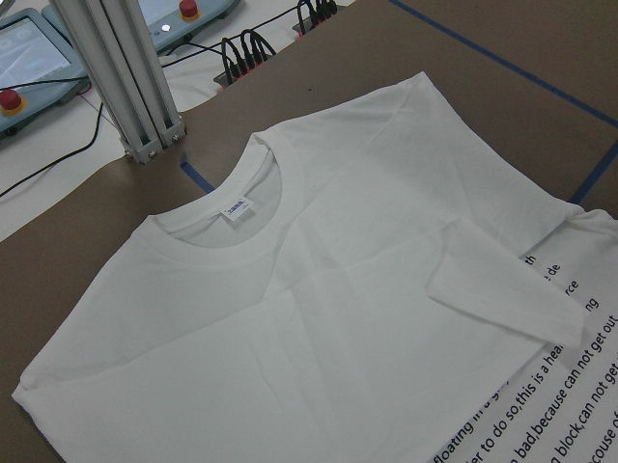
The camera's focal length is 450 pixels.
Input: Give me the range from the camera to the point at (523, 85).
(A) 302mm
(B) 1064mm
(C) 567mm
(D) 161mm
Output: (C) 567mm
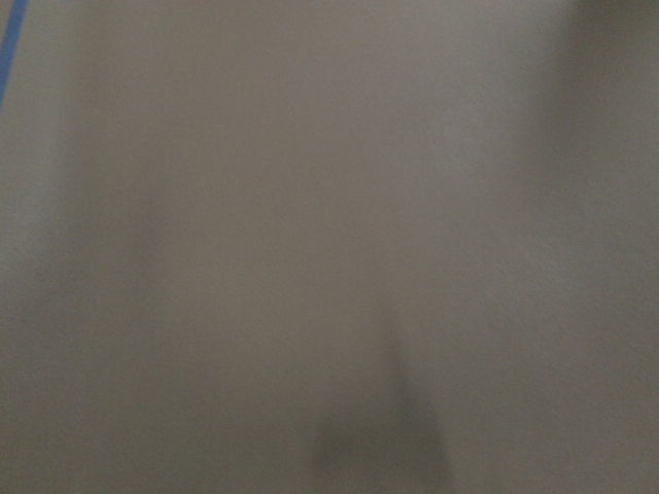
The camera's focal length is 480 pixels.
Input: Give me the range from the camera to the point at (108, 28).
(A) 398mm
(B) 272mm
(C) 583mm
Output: (B) 272mm
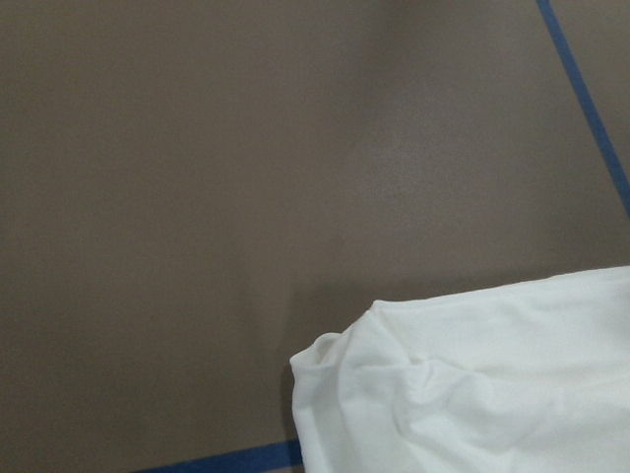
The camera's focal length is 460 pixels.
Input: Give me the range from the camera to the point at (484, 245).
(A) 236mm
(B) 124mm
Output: (A) 236mm
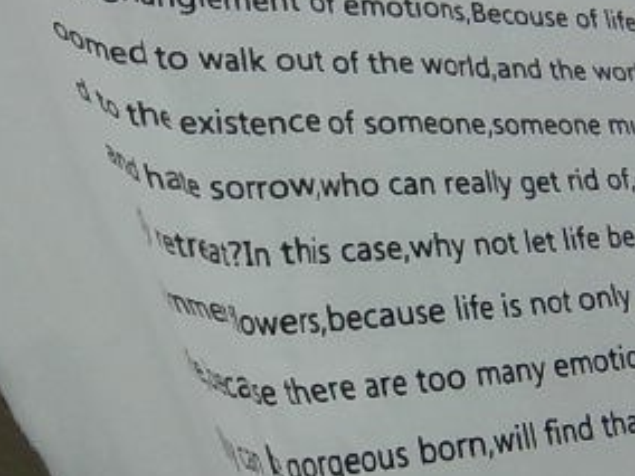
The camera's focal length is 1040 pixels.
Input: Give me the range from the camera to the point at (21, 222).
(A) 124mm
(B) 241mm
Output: (B) 241mm
